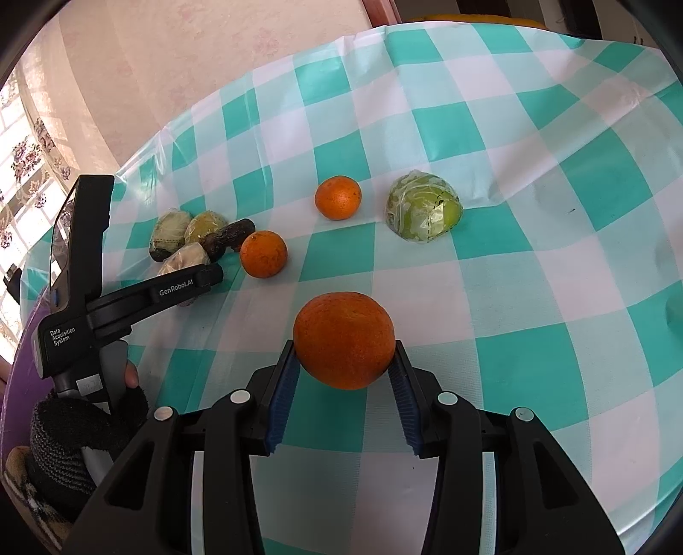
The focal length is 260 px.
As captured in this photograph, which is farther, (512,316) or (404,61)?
(404,61)

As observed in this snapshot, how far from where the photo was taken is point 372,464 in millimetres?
99

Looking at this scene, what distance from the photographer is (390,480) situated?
0.300 feet

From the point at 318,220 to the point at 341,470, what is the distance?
0.658 feet

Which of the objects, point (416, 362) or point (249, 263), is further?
point (249, 263)

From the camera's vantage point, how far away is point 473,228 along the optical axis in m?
0.173

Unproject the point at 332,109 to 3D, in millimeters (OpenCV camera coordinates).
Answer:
(-12, -188, 242)

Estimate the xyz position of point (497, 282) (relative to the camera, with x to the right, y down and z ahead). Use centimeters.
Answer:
(9.3, 0.0, 13.9)

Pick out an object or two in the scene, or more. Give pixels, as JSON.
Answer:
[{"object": "window", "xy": [26, 162]}]

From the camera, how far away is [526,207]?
0.520 ft

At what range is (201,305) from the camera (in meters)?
0.216

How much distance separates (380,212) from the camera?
0.216 m

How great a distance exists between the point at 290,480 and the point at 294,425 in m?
0.031

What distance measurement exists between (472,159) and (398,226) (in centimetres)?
10.2

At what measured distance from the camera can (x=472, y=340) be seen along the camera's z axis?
0.404 feet

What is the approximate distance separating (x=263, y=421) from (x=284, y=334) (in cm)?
9.7

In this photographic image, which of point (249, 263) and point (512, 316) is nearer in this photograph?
point (512, 316)

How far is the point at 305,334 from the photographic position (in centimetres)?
10.6
